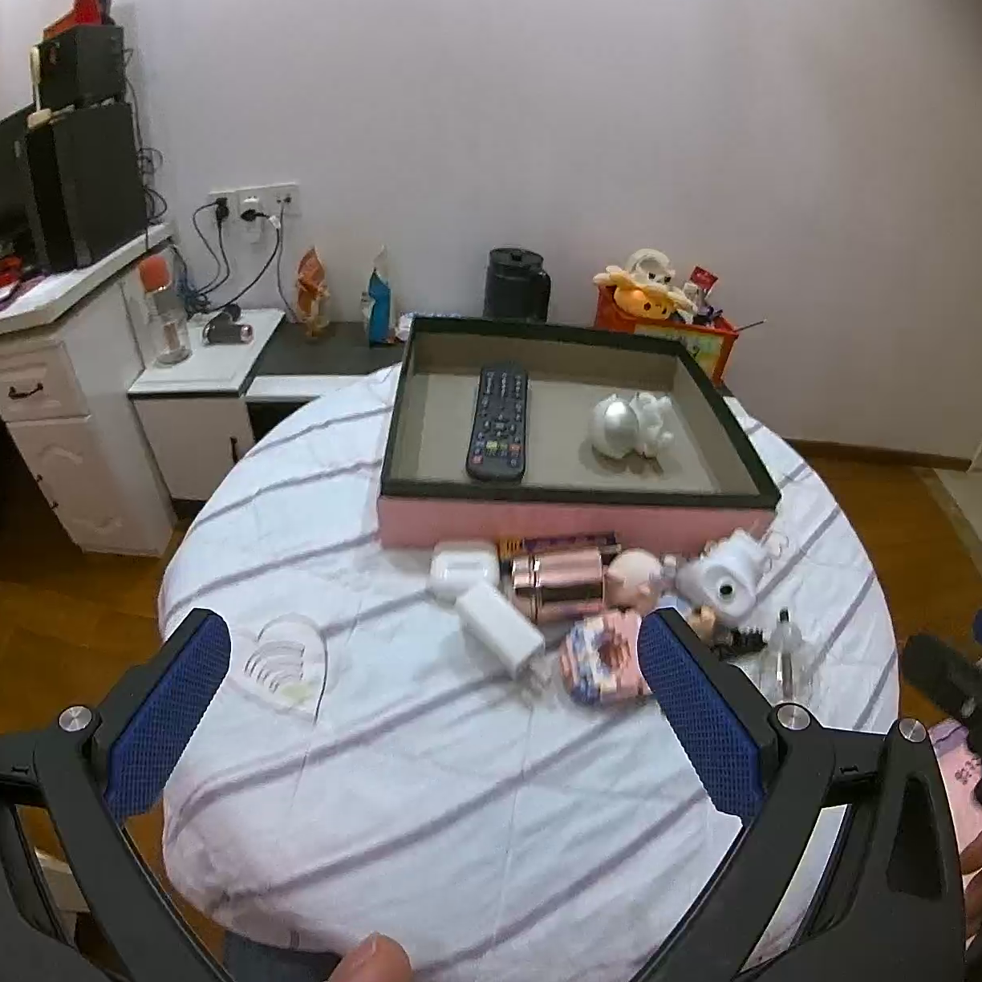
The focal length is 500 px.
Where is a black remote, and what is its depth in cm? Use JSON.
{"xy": [497, 420], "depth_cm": 40.4}
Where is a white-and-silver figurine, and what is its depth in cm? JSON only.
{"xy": [630, 424], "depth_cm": 37.4}
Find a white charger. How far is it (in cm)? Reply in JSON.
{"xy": [497, 628], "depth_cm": 24.5}
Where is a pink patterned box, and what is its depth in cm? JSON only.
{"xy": [603, 658], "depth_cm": 24.6}
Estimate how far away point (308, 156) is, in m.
0.99
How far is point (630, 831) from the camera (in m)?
0.18
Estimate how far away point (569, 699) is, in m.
0.24
